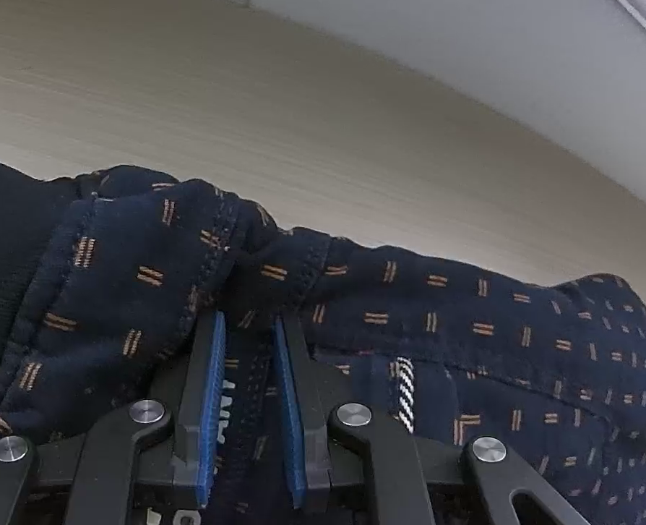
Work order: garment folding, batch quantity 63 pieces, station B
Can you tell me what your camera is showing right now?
A dark navy garment patterned with small tan dashes lies on a pale beige surface, with my dark gripper jaws and their blue pads in front of it.
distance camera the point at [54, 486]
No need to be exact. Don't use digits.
six centimetres
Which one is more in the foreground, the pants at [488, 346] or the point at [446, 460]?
the point at [446, 460]
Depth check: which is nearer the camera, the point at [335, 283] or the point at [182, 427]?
the point at [182, 427]
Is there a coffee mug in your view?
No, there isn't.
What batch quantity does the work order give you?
63 pieces
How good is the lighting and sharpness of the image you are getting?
The lighting is somewhat dim and the image is a little soft, but the main details are still clear.
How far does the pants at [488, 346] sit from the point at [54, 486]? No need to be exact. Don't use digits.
fourteen centimetres
